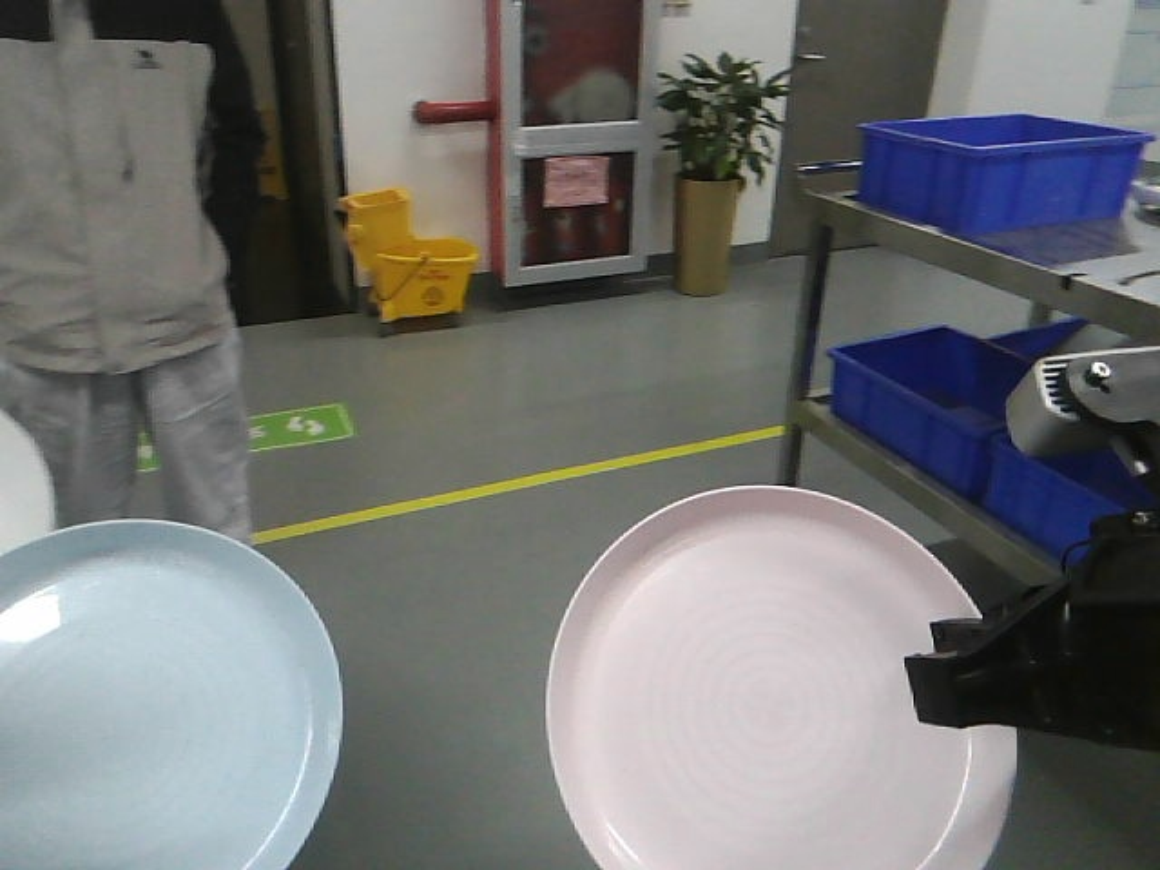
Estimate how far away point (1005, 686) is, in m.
0.269
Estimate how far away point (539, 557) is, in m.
2.200
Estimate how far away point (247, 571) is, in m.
0.429
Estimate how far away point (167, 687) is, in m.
0.396
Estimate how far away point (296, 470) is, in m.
1.861
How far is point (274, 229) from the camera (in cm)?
156.3
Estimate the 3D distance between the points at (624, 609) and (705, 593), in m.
0.038
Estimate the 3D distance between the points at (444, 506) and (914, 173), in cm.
143.6
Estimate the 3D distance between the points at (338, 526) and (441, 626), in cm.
55.9
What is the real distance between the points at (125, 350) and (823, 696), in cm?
145.0
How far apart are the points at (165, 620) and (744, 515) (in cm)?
27.1
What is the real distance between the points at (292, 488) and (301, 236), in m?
0.563
